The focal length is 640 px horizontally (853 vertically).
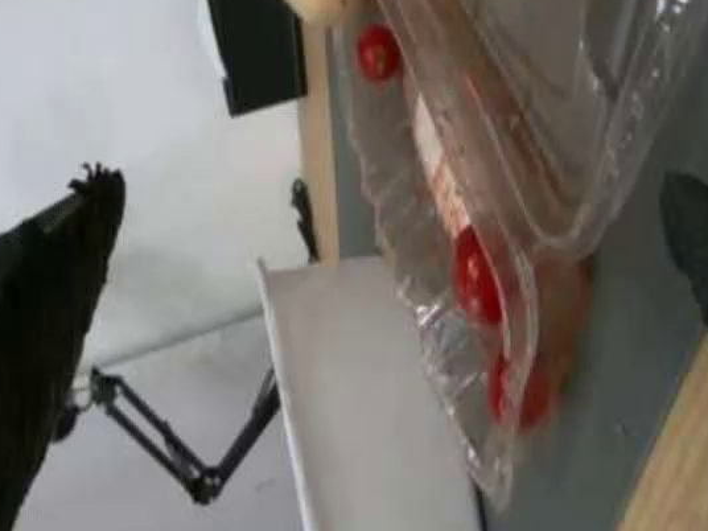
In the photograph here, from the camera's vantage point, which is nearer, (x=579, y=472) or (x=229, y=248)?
(x=579, y=472)

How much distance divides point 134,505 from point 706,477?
111.6cm

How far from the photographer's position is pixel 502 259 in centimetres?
18.3

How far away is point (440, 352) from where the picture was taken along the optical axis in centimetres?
26.1

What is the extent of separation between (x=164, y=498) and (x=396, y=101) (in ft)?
3.193

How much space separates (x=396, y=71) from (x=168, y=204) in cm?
69.6

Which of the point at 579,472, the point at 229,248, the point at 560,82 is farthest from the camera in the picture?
the point at 229,248

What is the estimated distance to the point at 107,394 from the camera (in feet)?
2.978

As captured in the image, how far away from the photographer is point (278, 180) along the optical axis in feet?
3.262

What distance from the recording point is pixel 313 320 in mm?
357

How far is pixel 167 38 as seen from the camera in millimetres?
811

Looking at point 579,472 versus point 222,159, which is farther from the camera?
point 222,159

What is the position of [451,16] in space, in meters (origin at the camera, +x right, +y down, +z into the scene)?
(0.033, -0.063, 0.212)

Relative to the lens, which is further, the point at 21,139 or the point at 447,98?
the point at 21,139

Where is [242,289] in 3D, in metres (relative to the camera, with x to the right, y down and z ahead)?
(-0.193, 0.029, 1.105)

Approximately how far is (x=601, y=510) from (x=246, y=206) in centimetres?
82.9

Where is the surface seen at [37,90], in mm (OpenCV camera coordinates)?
(-402, -167, 792)

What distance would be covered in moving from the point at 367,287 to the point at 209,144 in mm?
594

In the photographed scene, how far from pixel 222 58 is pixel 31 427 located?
25.87 inches

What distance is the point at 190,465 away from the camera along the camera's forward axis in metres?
1.041

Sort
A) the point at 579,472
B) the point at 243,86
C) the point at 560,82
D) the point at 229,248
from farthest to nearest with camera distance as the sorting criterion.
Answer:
the point at 229,248 > the point at 243,86 > the point at 579,472 > the point at 560,82

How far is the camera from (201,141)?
912mm

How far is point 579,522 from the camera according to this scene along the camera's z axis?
25.0 cm
